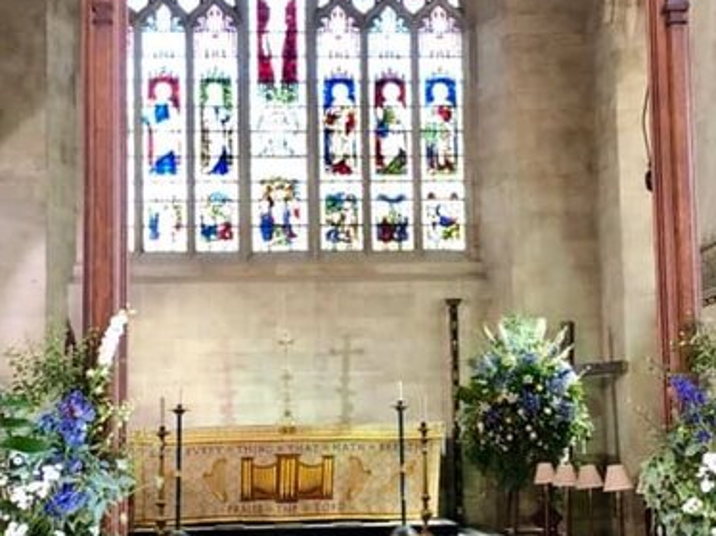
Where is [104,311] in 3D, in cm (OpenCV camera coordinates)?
(-66, 11, 353)

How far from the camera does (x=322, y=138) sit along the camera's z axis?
14789 millimetres

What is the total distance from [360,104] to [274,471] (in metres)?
4.52

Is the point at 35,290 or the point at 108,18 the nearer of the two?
the point at 108,18

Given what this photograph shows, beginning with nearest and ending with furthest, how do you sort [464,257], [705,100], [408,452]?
[705,100] → [408,452] → [464,257]

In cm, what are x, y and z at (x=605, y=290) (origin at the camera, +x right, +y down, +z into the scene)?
(251, 22, 1383)

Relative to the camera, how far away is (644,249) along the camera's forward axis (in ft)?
43.4

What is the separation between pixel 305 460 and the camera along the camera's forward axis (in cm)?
1235

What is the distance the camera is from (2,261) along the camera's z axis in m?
13.7

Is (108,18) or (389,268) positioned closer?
(108,18)

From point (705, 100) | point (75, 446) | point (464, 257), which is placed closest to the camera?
point (75, 446)

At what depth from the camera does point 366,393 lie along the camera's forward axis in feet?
46.8

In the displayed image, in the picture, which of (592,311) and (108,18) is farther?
(592,311)

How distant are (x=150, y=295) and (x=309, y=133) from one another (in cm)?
245

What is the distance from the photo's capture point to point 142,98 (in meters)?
14.7

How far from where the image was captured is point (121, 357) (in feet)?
11.9

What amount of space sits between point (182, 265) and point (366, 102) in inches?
105

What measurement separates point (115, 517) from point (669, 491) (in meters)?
1.41

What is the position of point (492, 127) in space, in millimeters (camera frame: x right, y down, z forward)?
(1436, -1495, 14589)

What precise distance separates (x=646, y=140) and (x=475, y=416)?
3.70m

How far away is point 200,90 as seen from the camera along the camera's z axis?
14799 mm

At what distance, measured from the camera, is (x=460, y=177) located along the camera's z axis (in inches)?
588

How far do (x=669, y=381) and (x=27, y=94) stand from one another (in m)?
11.5
